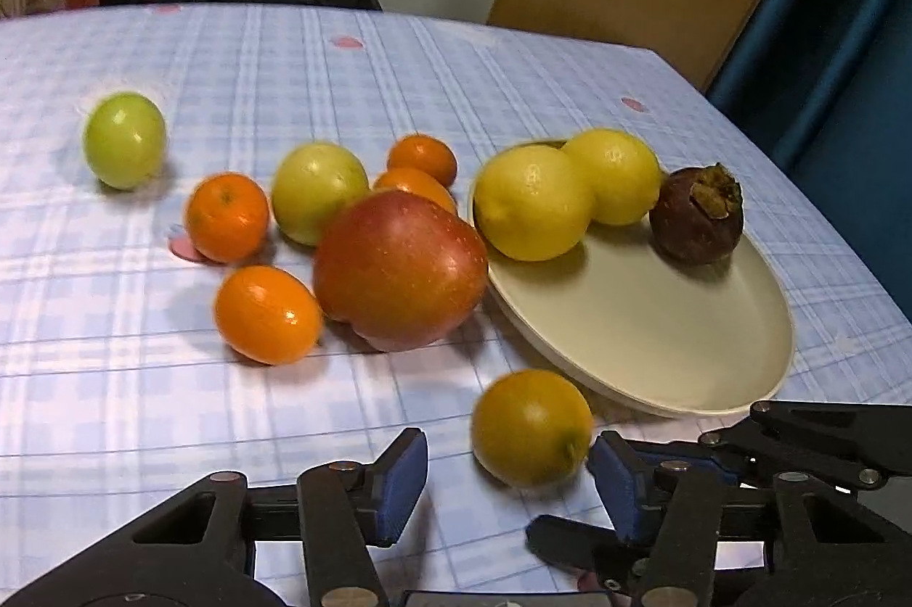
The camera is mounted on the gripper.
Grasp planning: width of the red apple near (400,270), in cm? 6.4cm
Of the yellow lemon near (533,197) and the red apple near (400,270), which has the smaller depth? the red apple
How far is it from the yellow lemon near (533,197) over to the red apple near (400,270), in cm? 8.4cm
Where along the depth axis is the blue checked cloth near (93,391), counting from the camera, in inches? 5.8in
